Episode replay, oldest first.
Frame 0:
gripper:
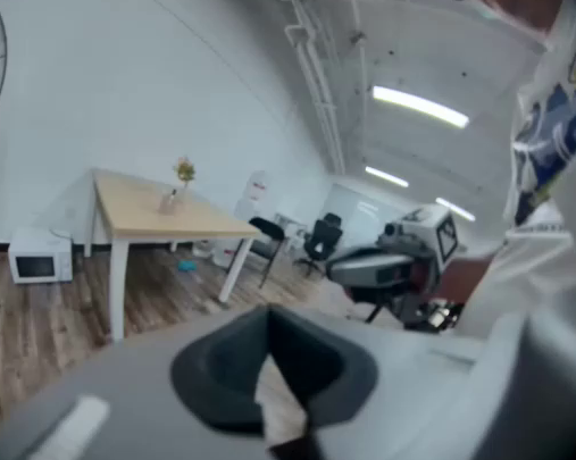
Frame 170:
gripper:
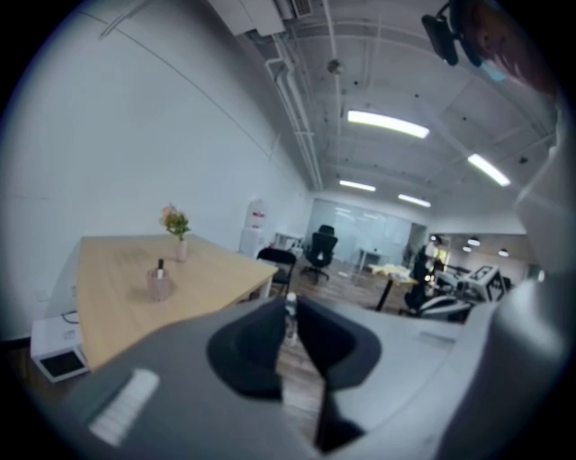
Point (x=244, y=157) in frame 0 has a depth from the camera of 2.160 meters.
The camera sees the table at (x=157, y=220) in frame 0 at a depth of 0.622 meters.
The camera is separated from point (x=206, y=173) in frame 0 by 1.733 meters.
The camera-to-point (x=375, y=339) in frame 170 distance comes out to 0.042 meters.
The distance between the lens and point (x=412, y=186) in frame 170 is 4.125 meters.
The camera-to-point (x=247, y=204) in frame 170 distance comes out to 2.051 meters.
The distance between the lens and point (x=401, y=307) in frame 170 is 2.045 meters.
